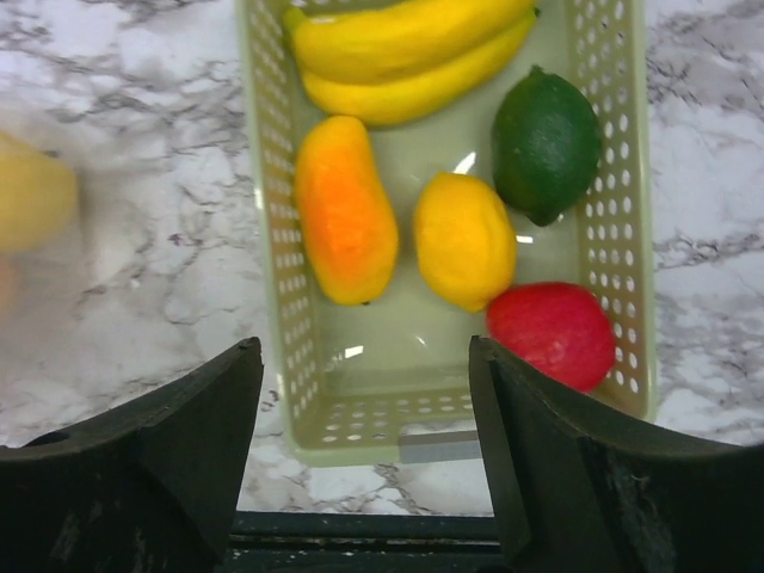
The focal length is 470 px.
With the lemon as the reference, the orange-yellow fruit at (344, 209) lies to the left in the picture.
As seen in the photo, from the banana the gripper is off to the left.
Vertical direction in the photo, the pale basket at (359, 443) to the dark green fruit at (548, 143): up.
